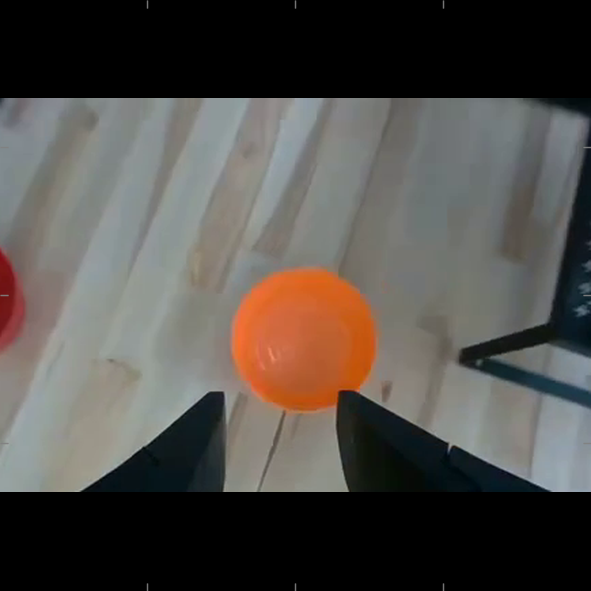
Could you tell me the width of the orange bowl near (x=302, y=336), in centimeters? Best guess: 12.7 centimetres.
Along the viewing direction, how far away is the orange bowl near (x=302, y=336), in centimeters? Roughly 40.7 centimetres.
